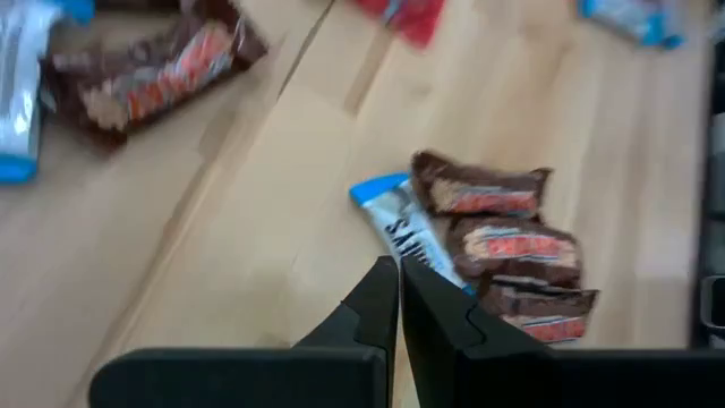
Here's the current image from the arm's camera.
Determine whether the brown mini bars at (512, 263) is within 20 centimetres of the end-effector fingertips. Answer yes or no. yes
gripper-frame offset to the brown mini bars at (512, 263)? right by 3.1 inches, down by 2.0 inches and forward by 3.9 inches
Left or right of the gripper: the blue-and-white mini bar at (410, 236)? right
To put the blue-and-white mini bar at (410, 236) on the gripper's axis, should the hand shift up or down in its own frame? down
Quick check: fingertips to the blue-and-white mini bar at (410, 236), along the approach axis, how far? ~3.5 inches
